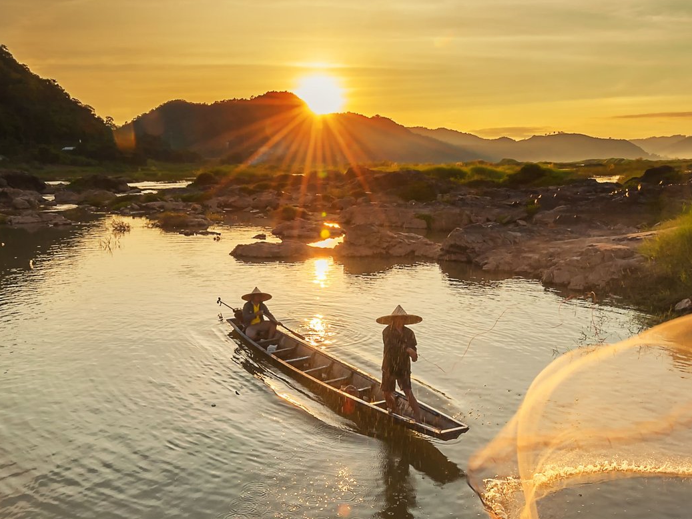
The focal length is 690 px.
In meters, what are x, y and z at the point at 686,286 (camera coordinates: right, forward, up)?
(13.80, 27.09, -1.10)

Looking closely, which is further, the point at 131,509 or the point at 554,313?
the point at 554,313

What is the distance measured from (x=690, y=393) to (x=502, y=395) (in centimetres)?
467

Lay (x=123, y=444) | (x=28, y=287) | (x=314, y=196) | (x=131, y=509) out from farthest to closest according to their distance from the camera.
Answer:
1. (x=314, y=196)
2. (x=28, y=287)
3. (x=123, y=444)
4. (x=131, y=509)

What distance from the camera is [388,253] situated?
143 ft

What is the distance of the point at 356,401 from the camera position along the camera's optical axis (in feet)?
51.4

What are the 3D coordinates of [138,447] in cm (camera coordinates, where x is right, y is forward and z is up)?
(-440, 1447, -401)

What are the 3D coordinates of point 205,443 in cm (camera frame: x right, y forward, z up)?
(-302, 1465, -401)

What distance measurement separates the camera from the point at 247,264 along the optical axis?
4003cm

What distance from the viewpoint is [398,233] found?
47.8 metres

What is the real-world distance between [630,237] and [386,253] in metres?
14.6

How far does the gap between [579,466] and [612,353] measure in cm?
837

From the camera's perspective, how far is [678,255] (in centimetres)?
2862

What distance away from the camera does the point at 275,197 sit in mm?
74681

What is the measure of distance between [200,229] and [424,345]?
37272mm

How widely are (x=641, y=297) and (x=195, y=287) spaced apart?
2009 centimetres

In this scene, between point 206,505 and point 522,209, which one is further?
point 522,209

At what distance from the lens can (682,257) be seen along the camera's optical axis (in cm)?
2836

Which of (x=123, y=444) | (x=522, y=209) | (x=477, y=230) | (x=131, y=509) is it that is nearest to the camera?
(x=131, y=509)

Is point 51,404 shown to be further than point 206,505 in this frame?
Yes

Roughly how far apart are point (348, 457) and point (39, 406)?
811 cm

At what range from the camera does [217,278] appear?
1388 inches

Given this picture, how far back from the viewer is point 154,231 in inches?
2200
